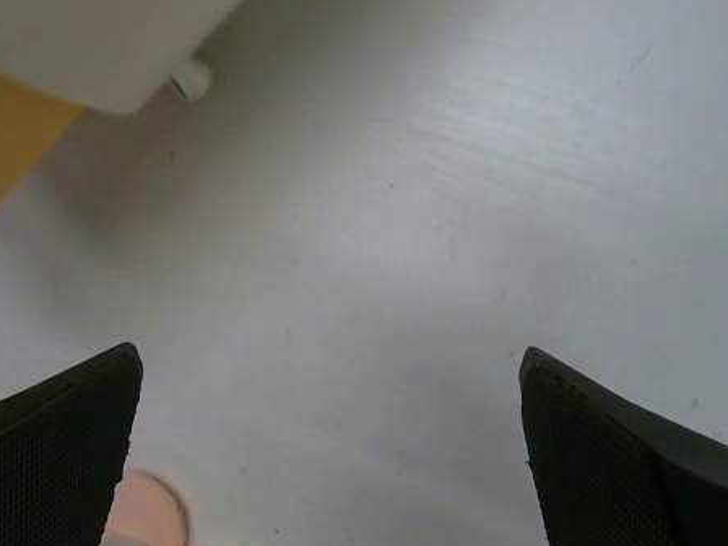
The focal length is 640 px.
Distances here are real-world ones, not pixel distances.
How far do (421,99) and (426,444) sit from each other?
0.545 feet

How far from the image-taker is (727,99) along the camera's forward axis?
10.93 inches

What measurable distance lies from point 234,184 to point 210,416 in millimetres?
122

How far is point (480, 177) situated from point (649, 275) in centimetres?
8.8

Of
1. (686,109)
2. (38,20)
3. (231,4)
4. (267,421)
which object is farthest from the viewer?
(267,421)

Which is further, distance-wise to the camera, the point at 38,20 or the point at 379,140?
the point at 379,140

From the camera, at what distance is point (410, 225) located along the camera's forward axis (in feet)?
1.013

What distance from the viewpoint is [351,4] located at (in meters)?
0.314

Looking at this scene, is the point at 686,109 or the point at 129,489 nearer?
the point at 686,109

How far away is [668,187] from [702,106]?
0.038 m

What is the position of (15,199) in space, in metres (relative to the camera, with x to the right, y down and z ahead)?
(-0.198, -0.042, 0.357)

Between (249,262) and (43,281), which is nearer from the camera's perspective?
(249,262)

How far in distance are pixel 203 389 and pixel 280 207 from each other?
10.4cm

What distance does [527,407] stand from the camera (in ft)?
0.471

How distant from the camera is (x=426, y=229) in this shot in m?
0.307

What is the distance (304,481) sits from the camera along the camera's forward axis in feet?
1.055

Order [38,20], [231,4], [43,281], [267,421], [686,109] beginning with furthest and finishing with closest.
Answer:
1. [43,281]
2. [267,421]
3. [686,109]
4. [231,4]
5. [38,20]

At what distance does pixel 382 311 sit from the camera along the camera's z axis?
1.024 feet

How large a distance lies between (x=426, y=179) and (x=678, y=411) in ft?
0.510

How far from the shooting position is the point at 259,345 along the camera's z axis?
326mm

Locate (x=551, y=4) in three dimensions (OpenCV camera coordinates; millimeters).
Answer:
(86, -123, 293)

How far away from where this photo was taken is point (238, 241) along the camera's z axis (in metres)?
0.328

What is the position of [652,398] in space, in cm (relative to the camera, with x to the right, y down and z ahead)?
(13.0, 5.7, 28.5)
